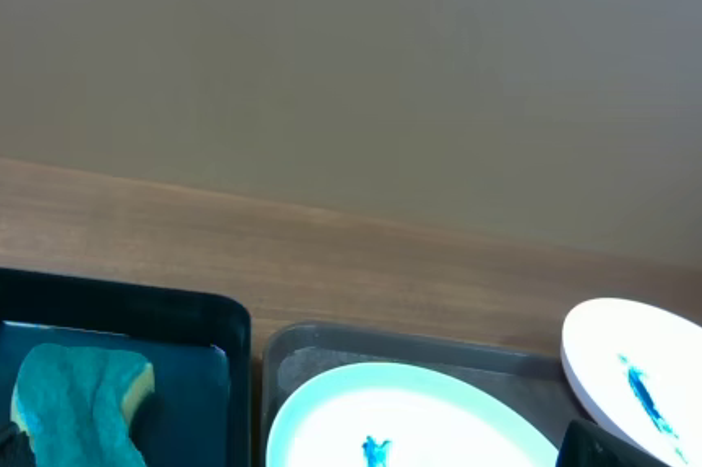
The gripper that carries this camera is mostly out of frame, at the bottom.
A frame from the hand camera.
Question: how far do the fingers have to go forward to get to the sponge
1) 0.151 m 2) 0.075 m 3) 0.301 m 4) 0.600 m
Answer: 1

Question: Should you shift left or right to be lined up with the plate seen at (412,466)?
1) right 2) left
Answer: 1

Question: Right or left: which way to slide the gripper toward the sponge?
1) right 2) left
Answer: 2

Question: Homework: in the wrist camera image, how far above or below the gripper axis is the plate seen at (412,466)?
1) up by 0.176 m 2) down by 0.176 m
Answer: 2

